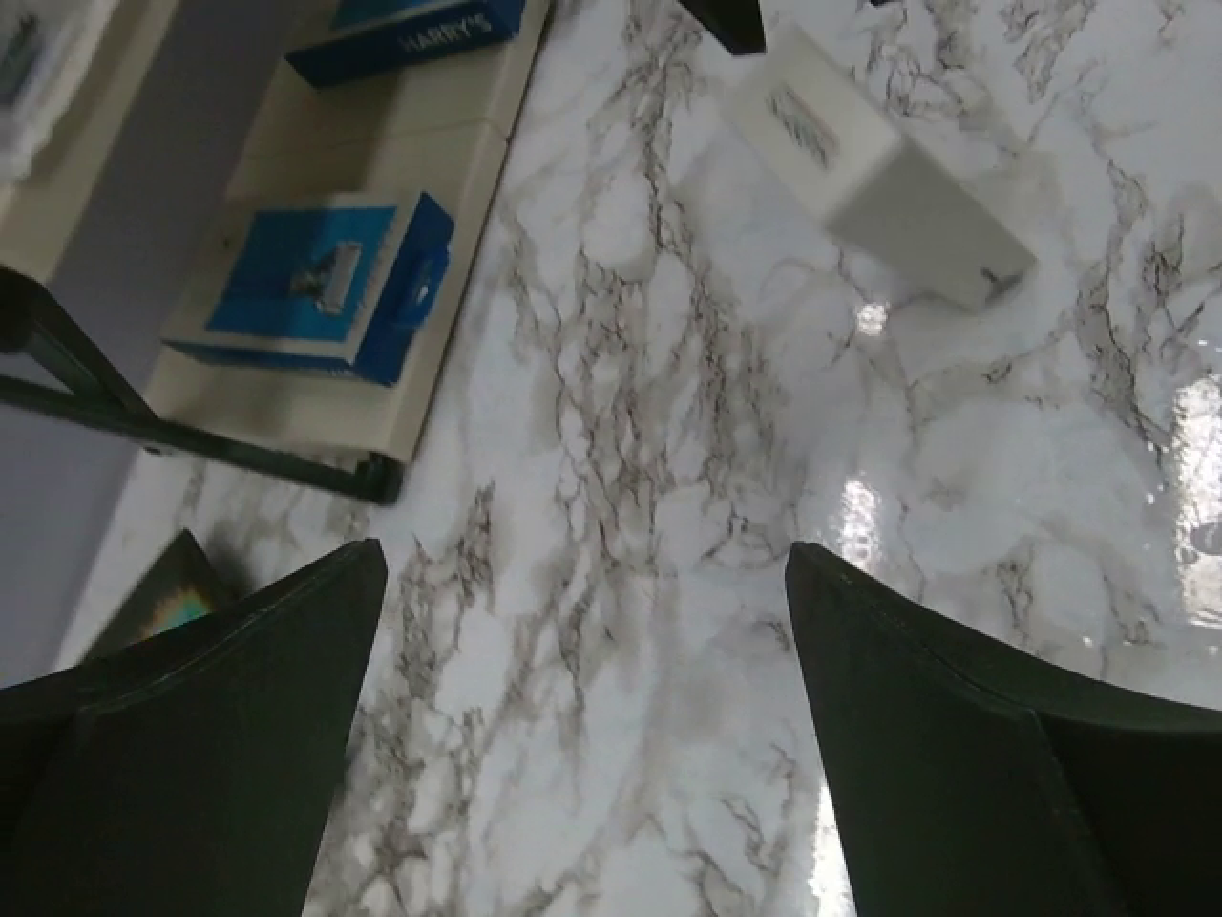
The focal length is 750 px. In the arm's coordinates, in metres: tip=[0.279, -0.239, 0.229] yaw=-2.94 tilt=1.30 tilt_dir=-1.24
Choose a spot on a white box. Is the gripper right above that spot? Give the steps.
White box: pixel (846, 161)
Going straight down, the gripper lands at: (810, 679)
Offset right in the picture ≈ 0.058 m
Offset up in the picture ≈ 0.124 m
Picture right, in the arm's axes = (cos(yaw), sin(yaw)) = (cos(-2.94), sin(-2.94)) = (-0.980, -0.200)
Picture up, in the arm's axes = (-sin(yaw), cos(yaw)) = (0.200, -0.980)
Move = offset right × picture right + offset up × picture up = 0.058 × (-0.980, -0.200) + 0.124 × (0.200, -0.980) = (-0.032, -0.133) m
Goal = tip + move = (0.279, -0.239) + (-0.032, -0.133) = (0.247, -0.372) m
Distance to move = √((-0.032)² + (-0.133)²) = 0.137 m
Lined up (within 0.02 m)? 0.137 ≥ 0.02, so no
